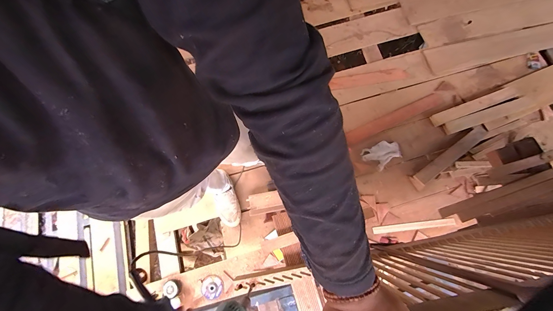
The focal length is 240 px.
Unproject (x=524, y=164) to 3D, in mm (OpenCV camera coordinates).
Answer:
(813, 29, 796)

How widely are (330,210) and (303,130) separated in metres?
0.08

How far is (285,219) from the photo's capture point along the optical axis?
0.78m

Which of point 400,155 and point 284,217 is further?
point 400,155

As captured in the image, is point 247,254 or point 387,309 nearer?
point 387,309

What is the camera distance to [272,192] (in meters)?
1.12

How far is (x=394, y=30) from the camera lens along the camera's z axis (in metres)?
1.39

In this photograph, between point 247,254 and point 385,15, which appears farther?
point 385,15

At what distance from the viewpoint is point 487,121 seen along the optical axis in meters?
1.25

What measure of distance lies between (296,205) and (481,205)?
2.804ft

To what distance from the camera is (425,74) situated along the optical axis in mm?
1349

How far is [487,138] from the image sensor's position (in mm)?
1242

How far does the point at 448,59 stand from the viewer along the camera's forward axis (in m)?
1.36

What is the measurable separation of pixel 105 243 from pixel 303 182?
1.64 meters

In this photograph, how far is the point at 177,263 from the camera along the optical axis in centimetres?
115.7

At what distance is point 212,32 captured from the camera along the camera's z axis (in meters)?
0.17

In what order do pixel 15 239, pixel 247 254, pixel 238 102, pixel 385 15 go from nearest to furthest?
1. pixel 238 102
2. pixel 15 239
3. pixel 247 254
4. pixel 385 15

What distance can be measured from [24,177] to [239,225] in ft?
3.38

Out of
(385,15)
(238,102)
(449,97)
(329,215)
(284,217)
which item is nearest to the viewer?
(238,102)

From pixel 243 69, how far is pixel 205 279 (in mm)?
1158

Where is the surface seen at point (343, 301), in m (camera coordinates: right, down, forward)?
(0.071, 0.154, 0.256)

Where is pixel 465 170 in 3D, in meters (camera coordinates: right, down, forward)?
(0.926, 0.075, 1.189)

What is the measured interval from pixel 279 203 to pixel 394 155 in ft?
2.08
